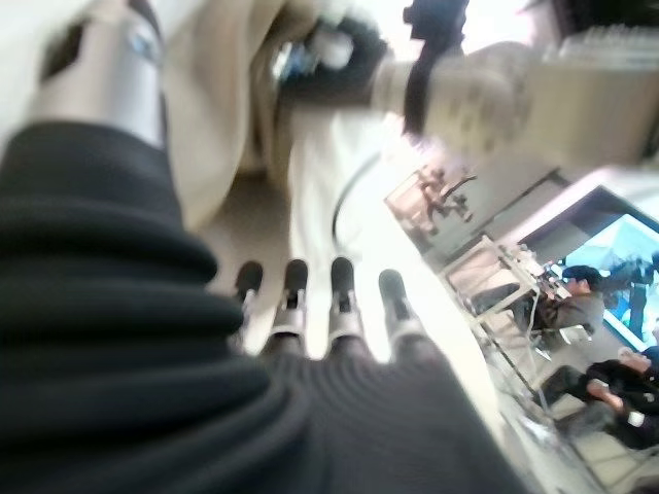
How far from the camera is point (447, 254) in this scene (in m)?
3.292

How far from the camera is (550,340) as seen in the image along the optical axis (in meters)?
2.655
